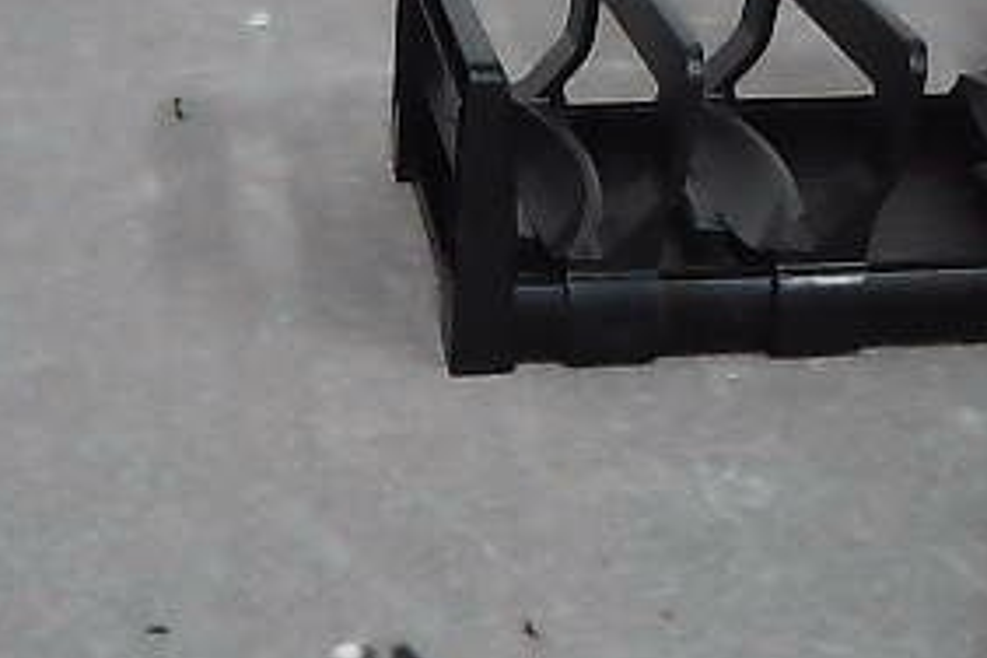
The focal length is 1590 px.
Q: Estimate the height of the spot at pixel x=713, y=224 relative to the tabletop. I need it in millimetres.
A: ~18 millimetres
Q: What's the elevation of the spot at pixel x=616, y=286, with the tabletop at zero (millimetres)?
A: ~19 millimetres
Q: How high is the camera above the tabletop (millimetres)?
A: ~215 millimetres
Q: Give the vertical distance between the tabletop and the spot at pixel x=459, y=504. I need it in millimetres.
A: ~0 millimetres
